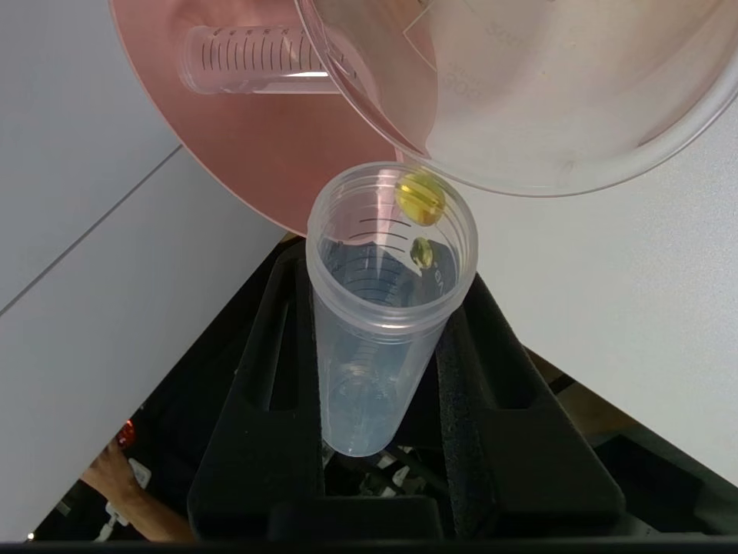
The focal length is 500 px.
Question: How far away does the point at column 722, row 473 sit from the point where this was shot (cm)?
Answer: 36.2 cm

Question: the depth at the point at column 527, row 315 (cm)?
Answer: 34.7 cm

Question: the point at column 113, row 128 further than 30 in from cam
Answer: no

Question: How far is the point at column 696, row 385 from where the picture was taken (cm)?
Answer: 30.3 cm

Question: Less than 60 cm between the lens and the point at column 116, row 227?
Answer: yes

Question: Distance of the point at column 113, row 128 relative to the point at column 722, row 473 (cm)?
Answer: 48.5 cm

